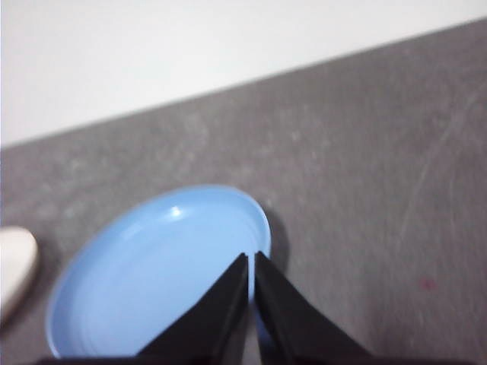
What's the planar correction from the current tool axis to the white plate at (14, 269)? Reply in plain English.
The in-plane displacement from the gripper axis to the white plate at (14, 269) amounts to 261 mm left and 157 mm down.

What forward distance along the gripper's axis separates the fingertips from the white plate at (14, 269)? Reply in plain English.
The white plate at (14, 269) lies ahead of the gripper tips, along the gripper axis, by 216 mm.

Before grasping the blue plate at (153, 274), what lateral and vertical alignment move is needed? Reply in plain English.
The end effector points straight at the blue plate at (153, 274) after shifting 89 mm left and 121 mm down.

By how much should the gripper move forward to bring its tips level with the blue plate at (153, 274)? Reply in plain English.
The fingertips would come level with the blue plate at (153, 274) after a forward move of 158 mm.

